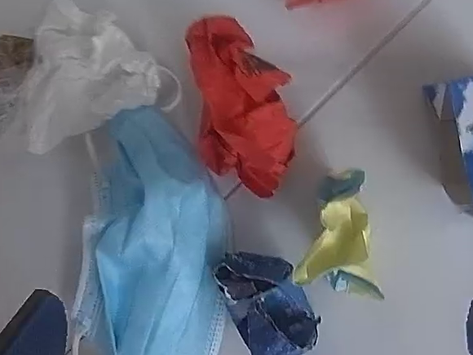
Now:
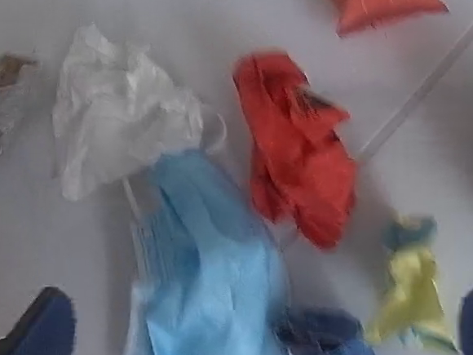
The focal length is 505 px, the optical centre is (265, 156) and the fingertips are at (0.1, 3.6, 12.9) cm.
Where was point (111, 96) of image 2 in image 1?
[78, 59]
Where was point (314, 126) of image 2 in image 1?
[257, 85]
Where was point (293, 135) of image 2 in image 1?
[237, 91]
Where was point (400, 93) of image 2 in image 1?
[344, 64]
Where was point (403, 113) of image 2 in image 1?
[344, 81]
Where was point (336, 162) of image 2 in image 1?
[276, 119]
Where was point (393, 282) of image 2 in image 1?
[323, 229]
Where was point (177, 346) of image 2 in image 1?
[122, 279]
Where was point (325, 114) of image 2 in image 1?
[268, 75]
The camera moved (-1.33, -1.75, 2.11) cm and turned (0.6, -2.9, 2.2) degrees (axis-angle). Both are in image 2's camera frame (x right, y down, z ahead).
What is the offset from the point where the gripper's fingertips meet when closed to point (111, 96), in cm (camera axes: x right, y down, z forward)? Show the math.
Same point in image 1: (78, 59)
Lens distortion: too large to triangulate
Depth: about 25.0 cm
Right of the camera: about -7.9 cm
Down from the camera: about -3.1 cm
Offset = (right, down, depth) - fingertips = (-7.9, -3.1, 25.0) - (0.1, 3.6, 12.9) = (-8.0, -6.7, 12.1) cm
Between the fingers? no
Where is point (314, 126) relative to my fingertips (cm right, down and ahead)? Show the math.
Same point in image 1: (257, 85)
Lens distortion: small
Without the rotation = (257, 85) rotated by (-0.6, 2.9, -2.2) degrees = (280, 90)
Shift in y = 90 - 126 = -36 px
Pixels from centre = 90 - 156 = -66 px
Depth = (focal length * move down - pixels from centre * move ahead) / shift = (505 * (-1.75) - (-66) * 2.11) / (-36) = (-883.75 - (-139.26)) / (-36) = -744.49 / (-36) = 20.7 cm
Right of the camera = (x - centre x) * depth / focal length = (314 - 265) * 20.7 / 505 = 2.0 cm
Down from the camera = (y - centre y) * depth / focal length = (126 - 156) * 20.7 / 505 = -1.2 cm
Offset = (right, down, depth) - fingertips = (2.0, -1.2, 20.7) - (0.1, 3.6, 12.9) = (1.9, -4.8, 7.8) cm
Between the fingers? no
